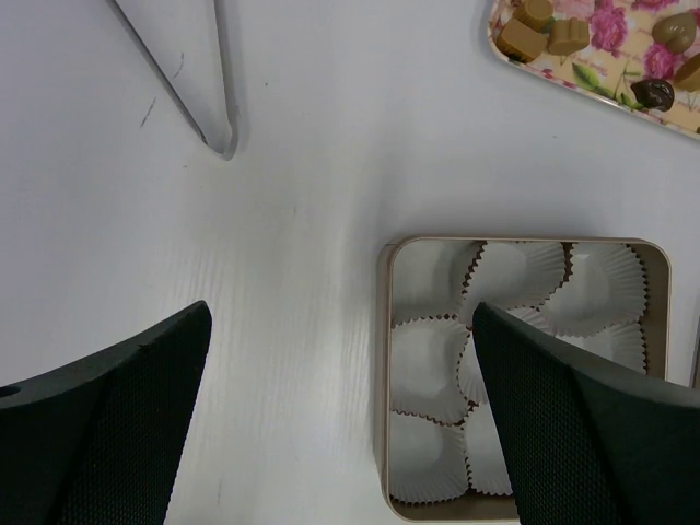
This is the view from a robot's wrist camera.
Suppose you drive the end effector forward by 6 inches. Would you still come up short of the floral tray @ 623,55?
yep
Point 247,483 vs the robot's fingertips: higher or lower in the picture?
lower
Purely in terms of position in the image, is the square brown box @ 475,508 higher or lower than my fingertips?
lower
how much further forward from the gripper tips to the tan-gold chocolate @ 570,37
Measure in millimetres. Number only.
228
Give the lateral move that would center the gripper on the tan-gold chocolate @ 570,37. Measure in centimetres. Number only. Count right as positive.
15.8
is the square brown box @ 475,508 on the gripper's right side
yep
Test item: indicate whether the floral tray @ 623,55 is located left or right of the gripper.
right
